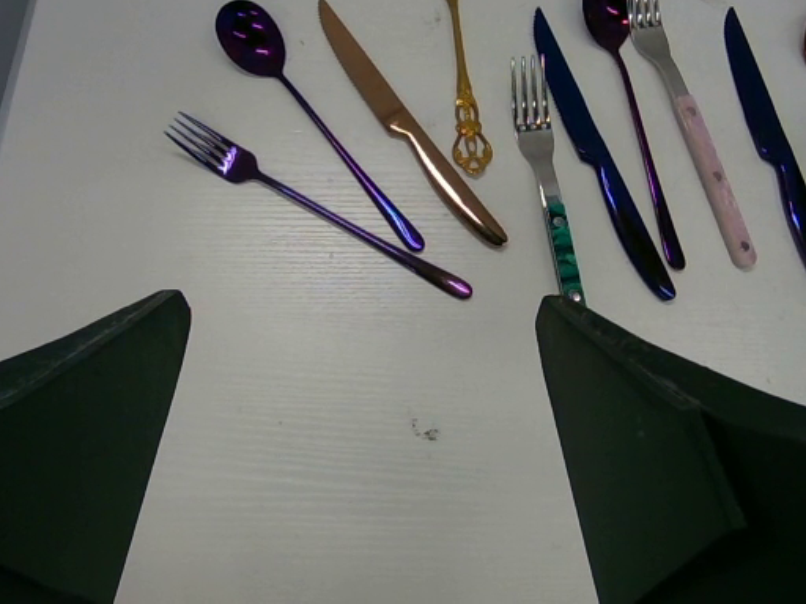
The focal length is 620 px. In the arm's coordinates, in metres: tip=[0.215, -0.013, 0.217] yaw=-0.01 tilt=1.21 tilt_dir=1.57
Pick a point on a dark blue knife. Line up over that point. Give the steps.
Dark blue knife: at (570, 104)
Spot straight below the gripper: (377, 385)
Offset right in the image ~ 0.124 m
Offset up in the image ~ 0.179 m
Image right, in the arm's axes = (cos(yaw), sin(yaw)) = (cos(-0.01), sin(-0.01)) = (1.000, -0.010)
Image up, in the arm's axes = (-sin(yaw), cos(yaw)) = (0.010, 1.000)
Move = offset right * image right + offset up * image up = 0.124 * (1.000, -0.010) + 0.179 * (0.010, 1.000) = (0.126, 0.178) m
Goal = tip + move = (0.215, -0.013) + (0.126, 0.178) = (0.341, 0.165) m
Distance to move = sqrt(0.126**2 + 0.178**2) = 0.218 m
Lined up before the move (within 0.02 m)? 0.218 >= 0.02, so no
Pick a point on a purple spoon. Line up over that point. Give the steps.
Purple spoon: at (249, 33)
Spot straight below the gripper: (377, 385)
Offset right in the image ~ -0.085 m
Offset up in the image ~ 0.221 m
Image right, in the arm's axes = (cos(yaw), sin(yaw)) = (cos(-0.01), sin(-0.01)) = (1.000, -0.010)
Image up, in the arm's axes = (-sin(yaw), cos(yaw)) = (0.010, 1.000)
Move = offset right * image right + offset up * image up = -0.085 * (1.000, -0.010) + 0.221 * (0.010, 1.000) = (-0.083, 0.222) m
Goal = tip + move = (0.215, -0.013) + (-0.083, 0.222) = (0.132, 0.209) m
Distance to move = sqrt((-0.083)**2 + 0.222**2) = 0.237 m
Lined up before the move (within 0.02 m)? 0.237 >= 0.02, so no
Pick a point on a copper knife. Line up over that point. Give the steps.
Copper knife: at (375, 88)
Spot straight below the gripper: (377, 385)
Offset right in the image ~ -0.003 m
Offset up in the image ~ 0.191 m
Image right, in the arm's axes = (cos(yaw), sin(yaw)) = (cos(-0.01), sin(-0.01)) = (1.000, -0.010)
Image up, in the arm's axes = (-sin(yaw), cos(yaw)) = (0.010, 1.000)
Move = offset right * image right + offset up * image up = -0.003 * (1.000, -0.010) + 0.191 * (0.010, 1.000) = (-0.001, 0.191) m
Goal = tip + move = (0.215, -0.013) + (-0.001, 0.191) = (0.214, 0.178) m
Distance to move = sqrt((-0.001)**2 + 0.191**2) = 0.191 m
Lined up before the move (within 0.02 m)? 0.191 >= 0.02, so no
